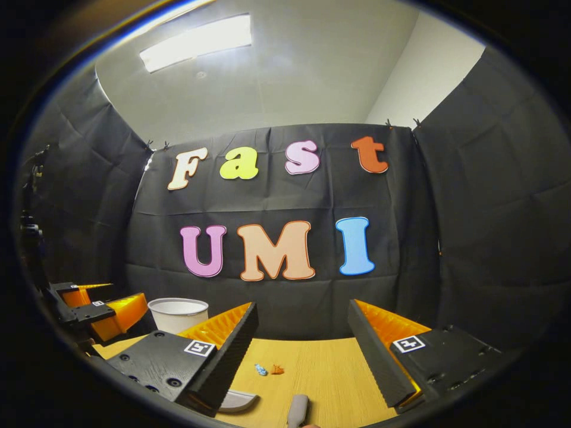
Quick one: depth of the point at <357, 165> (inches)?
41.5
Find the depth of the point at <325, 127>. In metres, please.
1.160
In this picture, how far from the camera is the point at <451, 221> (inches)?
29.5
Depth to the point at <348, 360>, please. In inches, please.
18.0
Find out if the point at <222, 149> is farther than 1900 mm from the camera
no
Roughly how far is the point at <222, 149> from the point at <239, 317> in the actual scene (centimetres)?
132.5
